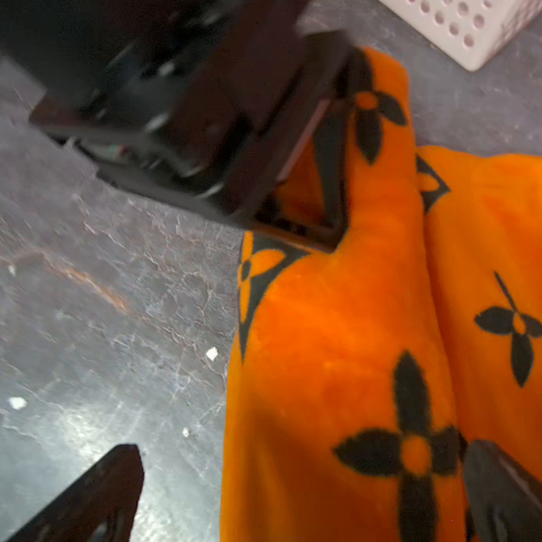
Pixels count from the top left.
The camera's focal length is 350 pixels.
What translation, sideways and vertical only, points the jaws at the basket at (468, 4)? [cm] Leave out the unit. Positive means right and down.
(11.9, -13.5)
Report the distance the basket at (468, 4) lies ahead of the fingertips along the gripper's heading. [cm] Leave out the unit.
24.0
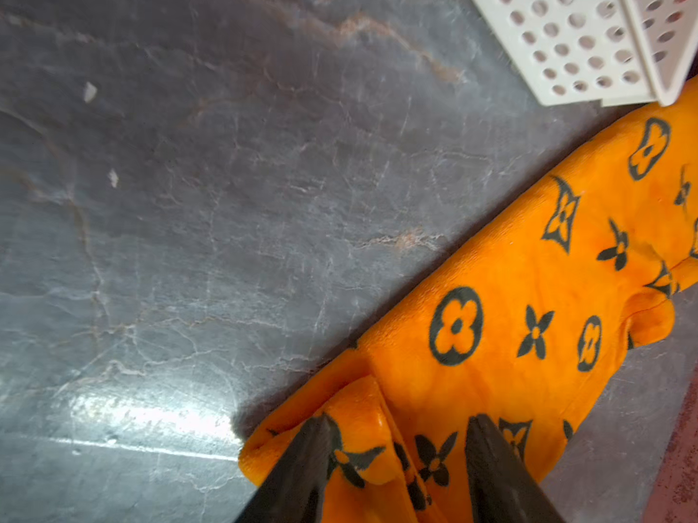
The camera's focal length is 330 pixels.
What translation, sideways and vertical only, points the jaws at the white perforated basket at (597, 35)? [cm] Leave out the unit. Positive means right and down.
(11.0, -10.4)
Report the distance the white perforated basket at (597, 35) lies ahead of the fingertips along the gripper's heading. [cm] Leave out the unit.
14.8
